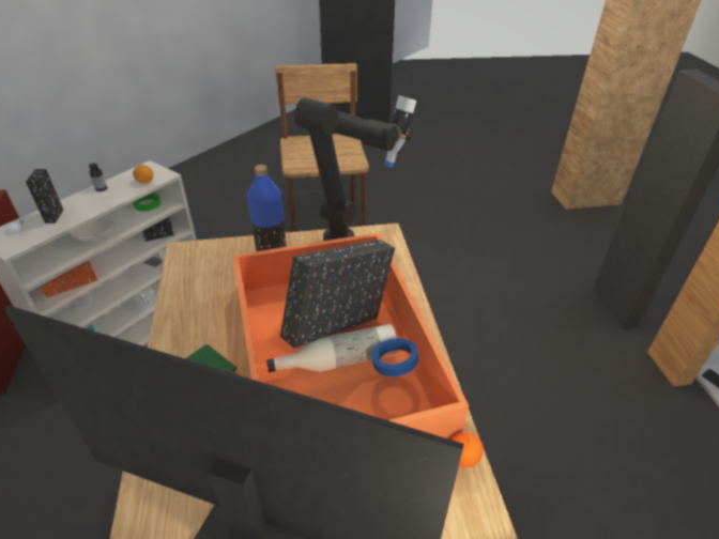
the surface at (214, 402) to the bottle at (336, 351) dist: 0.54 meters.
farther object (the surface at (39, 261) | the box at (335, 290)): The surface at (39, 261).
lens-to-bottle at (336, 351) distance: 1.19 meters.
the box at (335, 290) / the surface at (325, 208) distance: 0.41 meters.
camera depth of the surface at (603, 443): 1.97 meters.
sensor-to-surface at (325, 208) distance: 1.52 meters.
